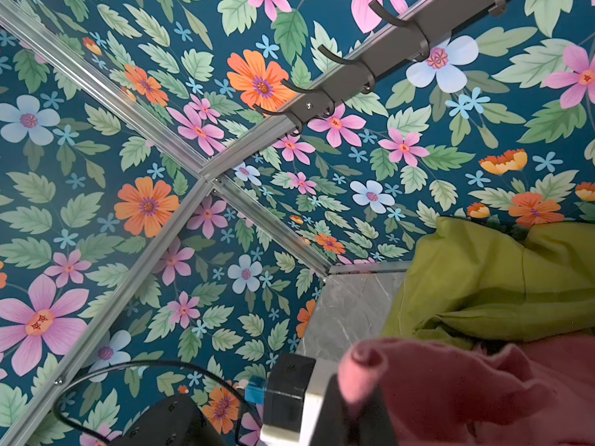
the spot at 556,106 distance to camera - 32.6 cm.
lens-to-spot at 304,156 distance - 62.0 cm.
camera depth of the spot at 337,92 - 40.7 cm.
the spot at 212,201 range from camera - 85.3 cm.
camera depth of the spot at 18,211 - 67.0 cm.
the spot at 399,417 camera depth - 11.6 cm.
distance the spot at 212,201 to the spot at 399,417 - 78.1 cm.
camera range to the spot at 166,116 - 73.5 cm.
